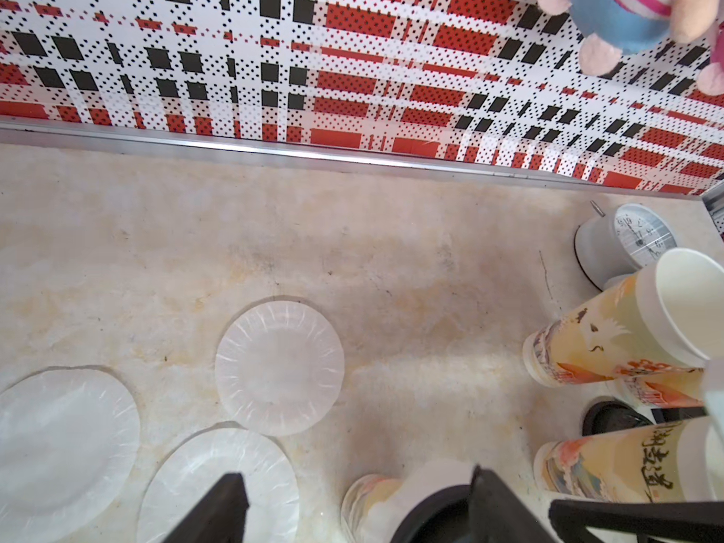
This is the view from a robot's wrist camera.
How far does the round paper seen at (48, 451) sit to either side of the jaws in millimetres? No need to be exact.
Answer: 238 millimeters to the left
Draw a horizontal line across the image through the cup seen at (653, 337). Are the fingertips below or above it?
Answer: below
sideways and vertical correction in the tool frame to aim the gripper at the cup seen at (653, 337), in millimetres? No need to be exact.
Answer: 216 millimeters to the right, 58 millimeters down
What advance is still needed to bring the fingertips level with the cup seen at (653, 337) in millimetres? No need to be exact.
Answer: ~152 millimeters
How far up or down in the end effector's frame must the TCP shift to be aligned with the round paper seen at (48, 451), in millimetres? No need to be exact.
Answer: 140 millimeters down
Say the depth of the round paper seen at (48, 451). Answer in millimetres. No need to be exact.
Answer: ~273 millimeters
